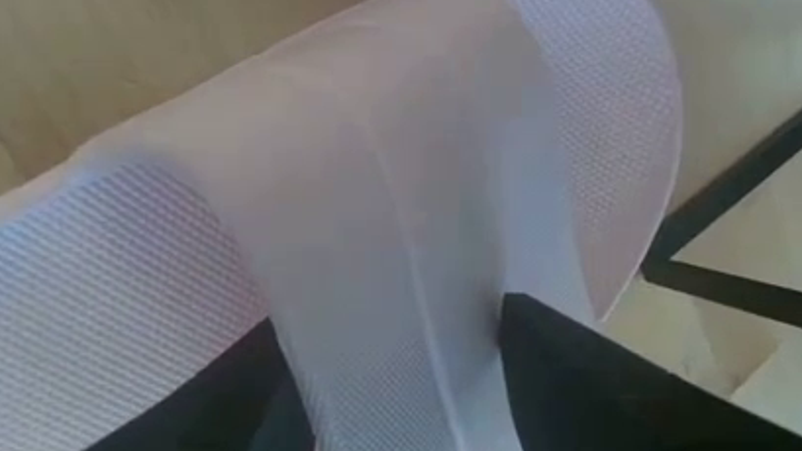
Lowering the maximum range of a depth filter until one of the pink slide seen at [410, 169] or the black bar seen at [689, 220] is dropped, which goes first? the black bar
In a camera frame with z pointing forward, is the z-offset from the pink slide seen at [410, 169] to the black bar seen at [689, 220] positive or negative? positive
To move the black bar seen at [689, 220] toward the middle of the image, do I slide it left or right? left
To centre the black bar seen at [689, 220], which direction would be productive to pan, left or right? right
